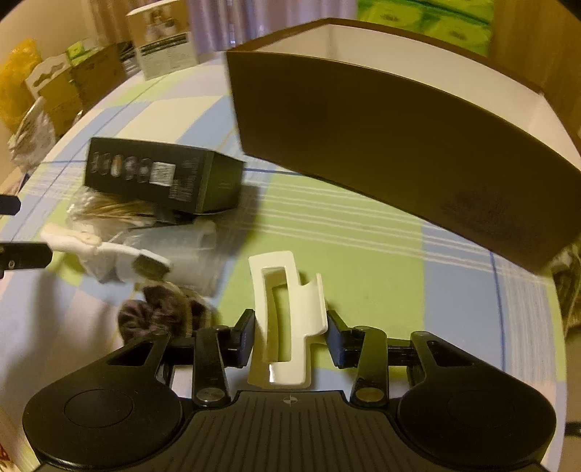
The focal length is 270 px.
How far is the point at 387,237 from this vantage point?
0.218 meters

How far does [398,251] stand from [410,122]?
103mm

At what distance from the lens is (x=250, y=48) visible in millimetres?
206

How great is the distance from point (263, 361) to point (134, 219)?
0.518ft

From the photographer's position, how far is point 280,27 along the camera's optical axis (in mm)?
1072

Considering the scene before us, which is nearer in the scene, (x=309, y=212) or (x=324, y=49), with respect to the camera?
(x=309, y=212)

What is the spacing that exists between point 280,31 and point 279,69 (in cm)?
11.8

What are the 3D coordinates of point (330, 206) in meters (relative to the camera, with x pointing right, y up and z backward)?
(0.037, 0.041, -0.240)

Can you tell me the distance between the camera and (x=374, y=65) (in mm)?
331

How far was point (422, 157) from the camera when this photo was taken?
0.587 ft

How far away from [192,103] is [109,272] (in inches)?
12.25

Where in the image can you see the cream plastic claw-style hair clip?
(285, 320)

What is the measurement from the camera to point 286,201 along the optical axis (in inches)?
9.66

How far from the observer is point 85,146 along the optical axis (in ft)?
1.138

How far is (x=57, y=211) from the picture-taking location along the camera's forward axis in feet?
0.864

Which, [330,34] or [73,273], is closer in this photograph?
[73,273]

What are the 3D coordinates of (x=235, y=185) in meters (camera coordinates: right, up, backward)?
(-0.045, 0.055, -0.219)

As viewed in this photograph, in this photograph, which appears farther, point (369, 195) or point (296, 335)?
point (369, 195)
